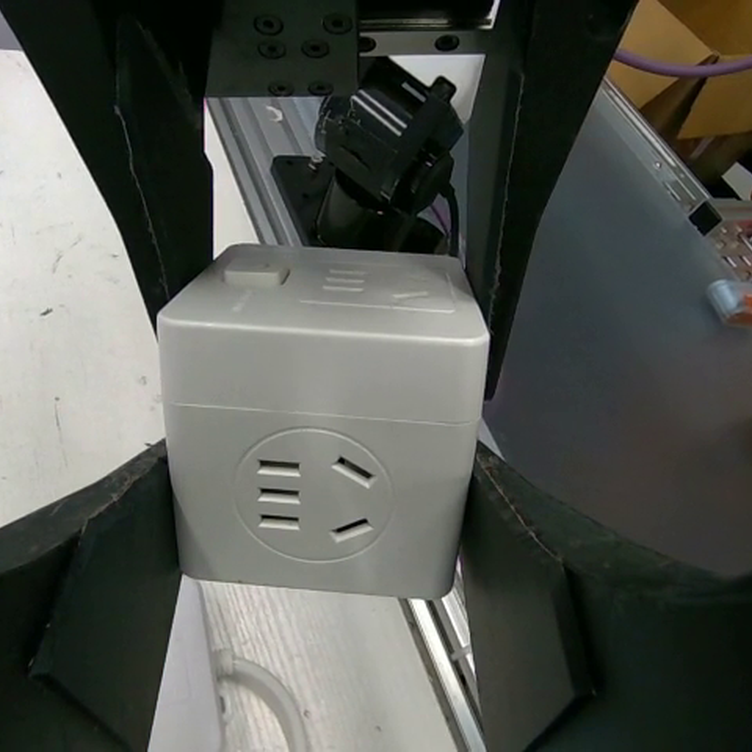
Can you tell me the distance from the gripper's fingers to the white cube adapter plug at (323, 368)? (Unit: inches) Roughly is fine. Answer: I estimate 2 in.
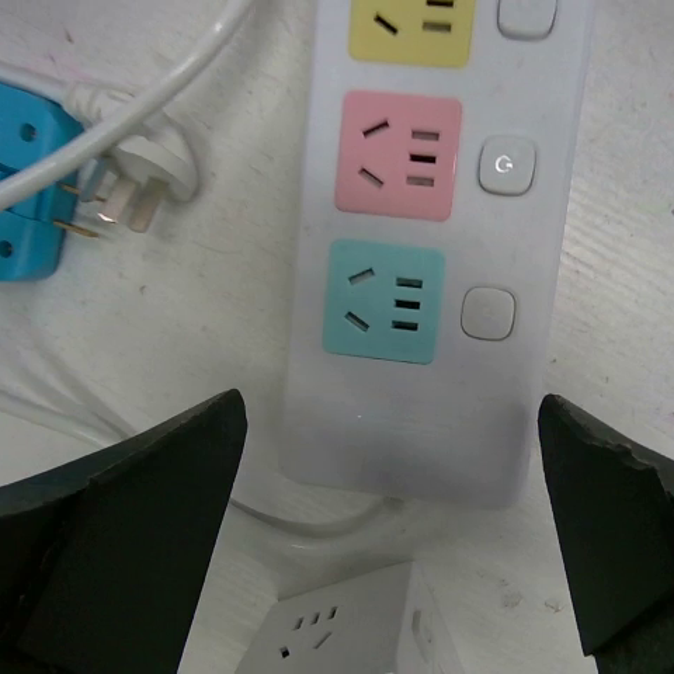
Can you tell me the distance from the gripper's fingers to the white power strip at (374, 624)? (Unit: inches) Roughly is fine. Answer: I estimate 3 in.
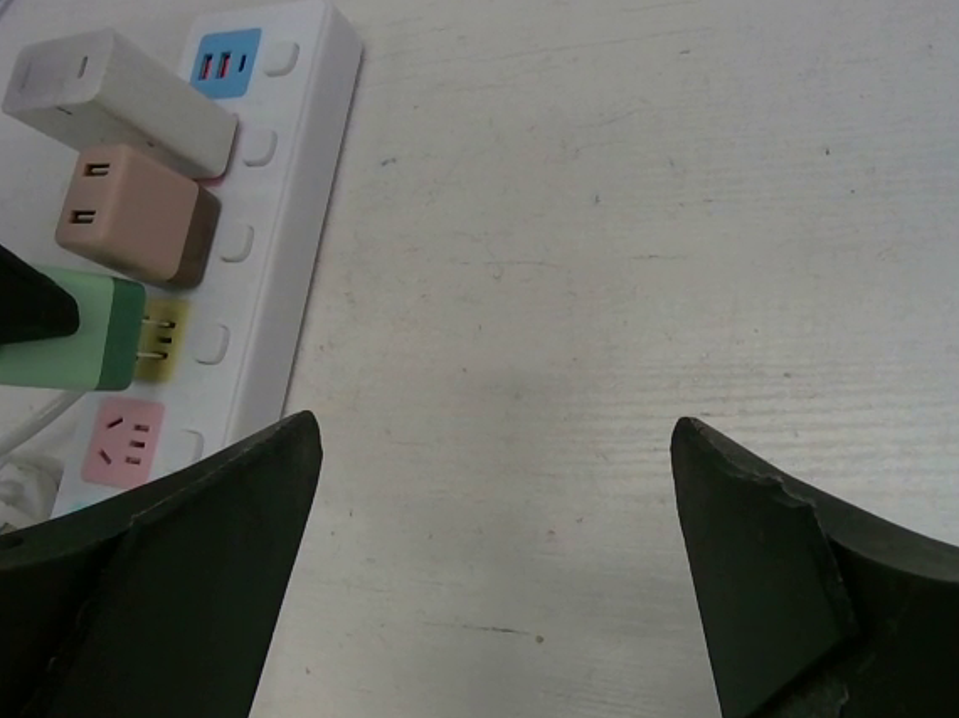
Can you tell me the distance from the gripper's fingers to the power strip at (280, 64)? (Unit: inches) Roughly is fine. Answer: I estimate 8 in.
